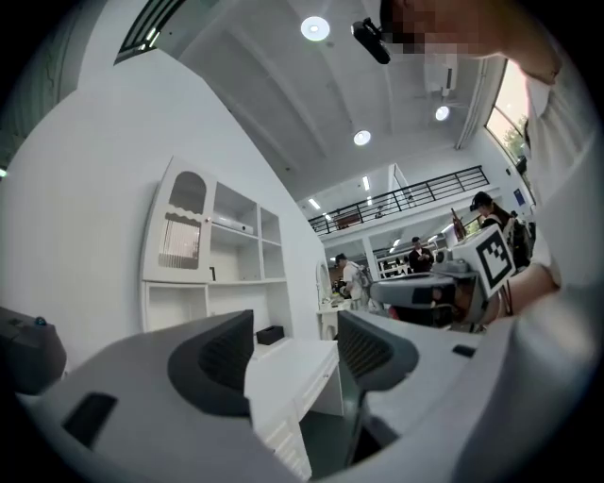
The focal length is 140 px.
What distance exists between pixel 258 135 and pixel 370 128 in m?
4.094

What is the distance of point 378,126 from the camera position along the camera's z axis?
159.13 inches

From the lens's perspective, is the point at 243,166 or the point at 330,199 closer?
the point at 243,166

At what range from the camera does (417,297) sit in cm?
13.0

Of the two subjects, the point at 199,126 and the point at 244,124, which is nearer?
the point at 199,126

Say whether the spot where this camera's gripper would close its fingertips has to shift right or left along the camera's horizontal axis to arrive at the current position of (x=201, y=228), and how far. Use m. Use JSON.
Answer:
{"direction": "left", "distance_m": 0.510}

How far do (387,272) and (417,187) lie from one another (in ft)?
11.072

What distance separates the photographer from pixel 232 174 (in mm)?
1271

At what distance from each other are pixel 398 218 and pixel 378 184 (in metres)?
3.089

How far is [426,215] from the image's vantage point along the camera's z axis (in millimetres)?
3768

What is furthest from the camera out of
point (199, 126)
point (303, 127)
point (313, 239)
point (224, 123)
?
point (303, 127)

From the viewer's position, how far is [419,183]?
157.83 inches

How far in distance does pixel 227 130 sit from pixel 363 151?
5.580m

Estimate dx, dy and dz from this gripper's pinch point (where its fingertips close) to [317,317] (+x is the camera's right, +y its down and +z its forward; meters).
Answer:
(0.252, 1.090, 1.893)

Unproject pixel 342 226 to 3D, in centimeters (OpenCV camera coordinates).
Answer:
(165.5, -60.7, 550.4)

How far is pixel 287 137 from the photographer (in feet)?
14.622

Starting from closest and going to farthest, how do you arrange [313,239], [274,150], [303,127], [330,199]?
[313,239] < [303,127] < [274,150] < [330,199]

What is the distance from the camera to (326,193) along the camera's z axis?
669.6 centimetres

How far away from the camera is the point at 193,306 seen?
62.7 centimetres

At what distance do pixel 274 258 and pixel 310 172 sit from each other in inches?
225.16

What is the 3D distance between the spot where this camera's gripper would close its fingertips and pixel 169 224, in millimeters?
714

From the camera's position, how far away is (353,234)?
15.635ft

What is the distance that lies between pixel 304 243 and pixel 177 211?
1941 millimetres

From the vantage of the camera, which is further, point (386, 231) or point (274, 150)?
point (274, 150)

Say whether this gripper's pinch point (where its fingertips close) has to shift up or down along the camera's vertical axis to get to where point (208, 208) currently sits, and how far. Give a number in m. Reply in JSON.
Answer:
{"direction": "up", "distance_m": 0.242}

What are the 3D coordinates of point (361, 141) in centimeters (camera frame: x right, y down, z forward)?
(193.9, -319.5, 373.6)

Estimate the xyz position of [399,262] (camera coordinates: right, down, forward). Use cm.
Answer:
(354.7, 73.8, 447.2)
